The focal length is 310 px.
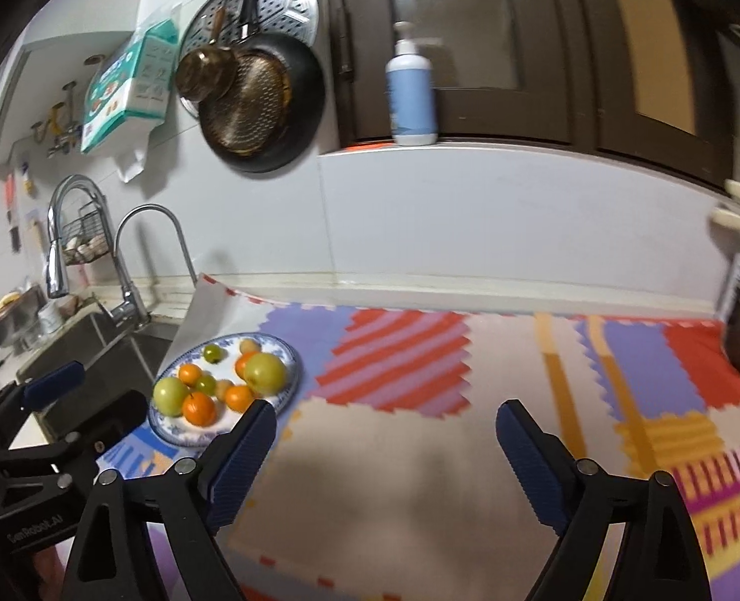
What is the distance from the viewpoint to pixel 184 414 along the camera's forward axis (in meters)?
0.291

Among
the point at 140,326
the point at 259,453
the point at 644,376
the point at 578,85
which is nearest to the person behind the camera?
the point at 259,453

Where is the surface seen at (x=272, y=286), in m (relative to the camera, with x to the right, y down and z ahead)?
(-0.171, -0.025, 0.526)

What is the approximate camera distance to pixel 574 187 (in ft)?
1.064

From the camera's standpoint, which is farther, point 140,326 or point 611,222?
point 140,326

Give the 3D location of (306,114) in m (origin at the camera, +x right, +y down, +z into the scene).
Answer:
(-0.087, -0.251, 0.355)

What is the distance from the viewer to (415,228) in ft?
1.385

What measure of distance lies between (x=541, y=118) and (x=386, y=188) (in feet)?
0.859

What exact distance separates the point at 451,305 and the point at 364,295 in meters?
0.134

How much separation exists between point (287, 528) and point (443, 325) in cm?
33.1

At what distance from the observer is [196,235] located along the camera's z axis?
1.762 feet

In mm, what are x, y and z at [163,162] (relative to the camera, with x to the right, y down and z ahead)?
(-419, -281, 474)

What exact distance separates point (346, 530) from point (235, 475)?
181mm

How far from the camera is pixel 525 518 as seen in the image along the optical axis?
178mm

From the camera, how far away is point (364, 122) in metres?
0.427

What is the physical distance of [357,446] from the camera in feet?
0.894

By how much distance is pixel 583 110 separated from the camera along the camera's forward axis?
0.312 meters

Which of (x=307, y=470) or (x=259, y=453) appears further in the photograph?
(x=307, y=470)

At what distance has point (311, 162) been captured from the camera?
41.2cm

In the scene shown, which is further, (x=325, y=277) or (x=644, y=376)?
(x=325, y=277)

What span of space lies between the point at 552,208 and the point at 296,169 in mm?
367

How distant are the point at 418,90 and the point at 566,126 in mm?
227

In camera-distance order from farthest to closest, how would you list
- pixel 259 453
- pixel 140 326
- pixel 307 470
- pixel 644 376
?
pixel 140 326
pixel 644 376
pixel 307 470
pixel 259 453
